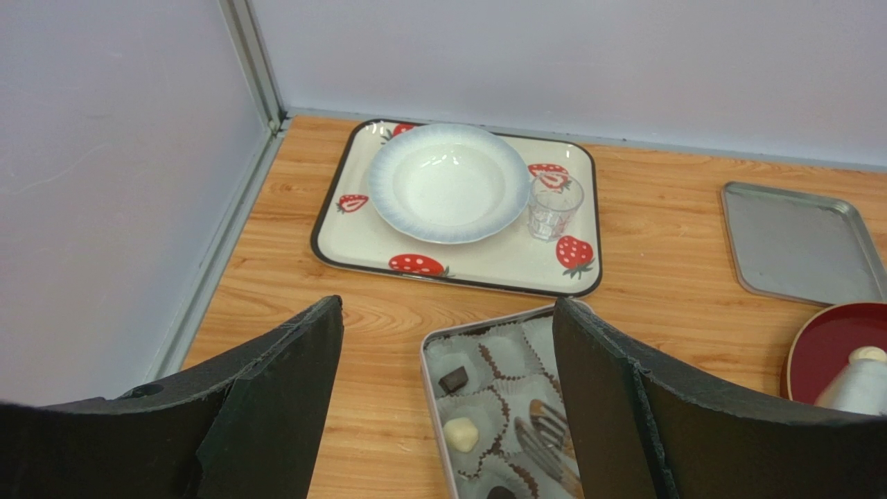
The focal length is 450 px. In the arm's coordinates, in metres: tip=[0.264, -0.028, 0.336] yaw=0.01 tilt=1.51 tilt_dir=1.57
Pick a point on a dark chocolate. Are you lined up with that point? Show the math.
Dark chocolate: pixel (454, 380)
Spot straight below the gripper: (433, 486)
Error right in the image ≈ 0.018 m
Error up in the image ≈ 0.092 m
Image right, in the arm's axes = (cos(yaw), sin(yaw)) = (cos(0.01), sin(0.01)) = (1.000, 0.010)
Image up, in the arm's axes = (-sin(yaw), cos(yaw)) = (-0.010, 1.000)
Move = error right × image right + error up × image up = 0.018 × (1.000, 0.010) + 0.092 × (-0.010, 1.000) = (0.017, 0.092) m
Goal = tip + move = (0.264, -0.028) + (0.017, 0.092) = (0.281, 0.064) m
Distance to move = √(0.017² + 0.092²) = 0.094 m
Lined up (within 0.02 m)? 0.094 ≥ 0.02, so no
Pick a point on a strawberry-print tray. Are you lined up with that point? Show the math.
Strawberry-print tray: pixel (509, 262)
Spot straight below the gripper: (433, 486)
Error right in the image ≈ 0.087 m
Error up in the image ≈ 0.249 m
Image right, in the arm's axes = (cos(yaw), sin(yaw)) = (cos(0.01), sin(0.01)) = (1.000, 0.010)
Image up, in the arm's axes = (-sin(yaw), cos(yaw)) = (-0.010, 1.000)
Move = error right × image right + error up × image up = 0.087 × (1.000, 0.010) + 0.249 × (-0.010, 1.000) = (0.085, 0.250) m
Goal = tip + move = (0.264, -0.028) + (0.085, 0.250) = (0.349, 0.222) m
Distance to move = √(0.085² + 0.250²) = 0.264 m
Lined up (within 0.02 m)? 0.264 ≥ 0.02, so no
